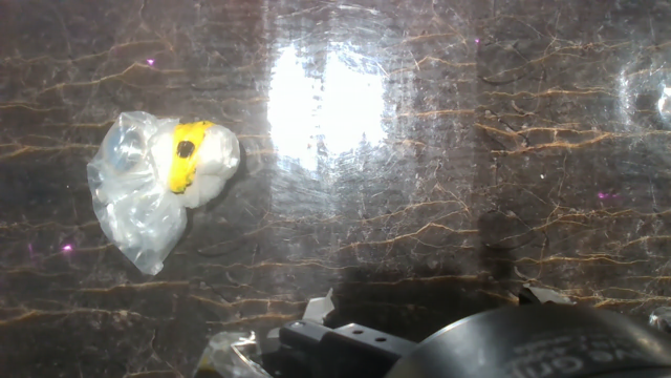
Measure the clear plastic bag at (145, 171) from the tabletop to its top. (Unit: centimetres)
6.3 cm
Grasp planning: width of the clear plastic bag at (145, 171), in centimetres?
9.4 cm
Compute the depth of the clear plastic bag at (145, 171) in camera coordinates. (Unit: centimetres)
38.0 cm
